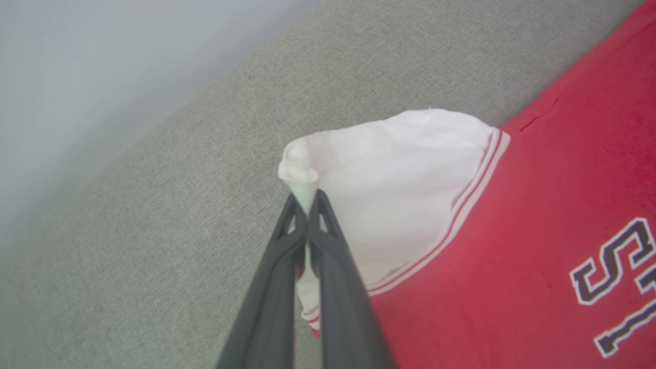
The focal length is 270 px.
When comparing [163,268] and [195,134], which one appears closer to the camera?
[163,268]

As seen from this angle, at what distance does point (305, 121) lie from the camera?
227 millimetres

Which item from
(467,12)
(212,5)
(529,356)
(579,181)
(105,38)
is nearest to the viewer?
(529,356)

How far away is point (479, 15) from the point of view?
0.237m

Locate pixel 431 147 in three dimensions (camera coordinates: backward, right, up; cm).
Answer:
(-18.0, 6.9, 2.5)

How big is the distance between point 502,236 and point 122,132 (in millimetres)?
490

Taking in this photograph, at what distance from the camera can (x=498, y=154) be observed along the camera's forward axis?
192 millimetres

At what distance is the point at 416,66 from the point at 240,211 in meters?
0.191

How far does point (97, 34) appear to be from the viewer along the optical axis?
28.2 centimetres

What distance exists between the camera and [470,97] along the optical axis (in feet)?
0.697

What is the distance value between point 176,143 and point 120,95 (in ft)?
0.637

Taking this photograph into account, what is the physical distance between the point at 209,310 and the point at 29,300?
0.185 metres

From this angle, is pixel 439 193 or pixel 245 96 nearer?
pixel 439 193

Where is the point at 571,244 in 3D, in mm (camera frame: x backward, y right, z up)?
(-174, 160, -40)

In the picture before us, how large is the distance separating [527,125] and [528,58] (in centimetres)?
6.4

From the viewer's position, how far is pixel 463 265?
0.584ft

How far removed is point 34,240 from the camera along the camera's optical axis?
0.787 ft

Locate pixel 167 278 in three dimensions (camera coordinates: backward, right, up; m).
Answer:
(-0.202, -0.125, -0.073)

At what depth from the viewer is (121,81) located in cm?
33.6

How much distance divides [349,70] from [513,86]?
0.134 metres

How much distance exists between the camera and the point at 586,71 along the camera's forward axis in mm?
208

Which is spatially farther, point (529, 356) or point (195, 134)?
point (195, 134)

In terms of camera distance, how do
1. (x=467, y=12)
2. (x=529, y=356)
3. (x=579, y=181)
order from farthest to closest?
(x=467, y=12) > (x=579, y=181) > (x=529, y=356)
